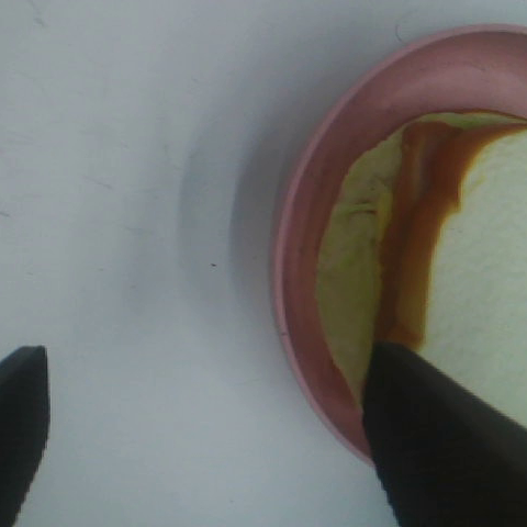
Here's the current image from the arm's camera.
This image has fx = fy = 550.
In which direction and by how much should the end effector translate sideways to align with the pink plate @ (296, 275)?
I'd say 43 mm right.
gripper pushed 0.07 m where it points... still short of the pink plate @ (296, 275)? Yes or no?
Yes
